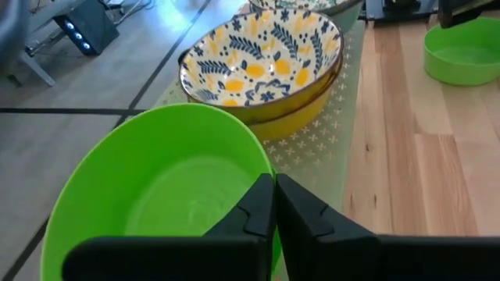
> Quick check: fingertips to the green bowl at (156, 194), along the approach axis, how far (meters)?
0.039 meters
> Estimate the vertical offset, in the gripper frame, from the end-effector axis to the green bowl at (156, 194). Answer in meters.
Down 0.028 meters
> Should the end effector go left or right so it's aligned with the green bowl at (156, 194)?
Left
